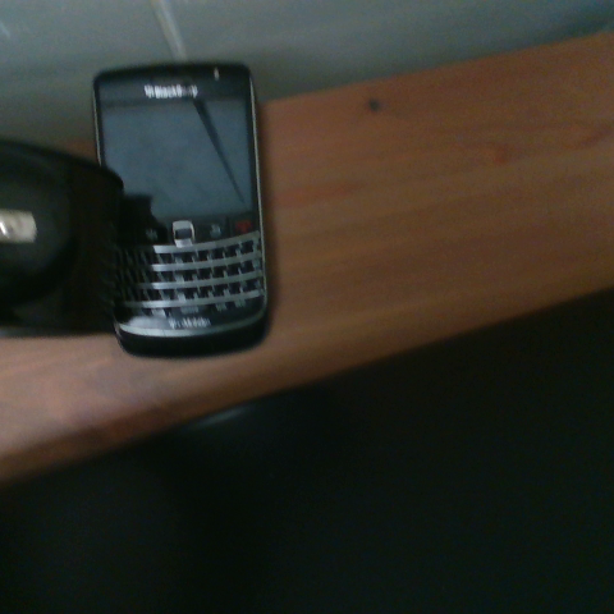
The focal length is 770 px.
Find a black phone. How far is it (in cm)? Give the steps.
Pixel: (175, 124)
Endpoints: (172, 66), (191, 353)
Span in the image = √((191 - 172)² + (353 - 66)²) = 288 px
Actual span ≈ 10.7 cm
Depth = focal length · actual span / span in the image = 770 · 10.7 / 288 = 28.6 cm
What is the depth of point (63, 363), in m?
0.30
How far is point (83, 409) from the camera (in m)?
0.31
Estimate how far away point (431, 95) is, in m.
0.31
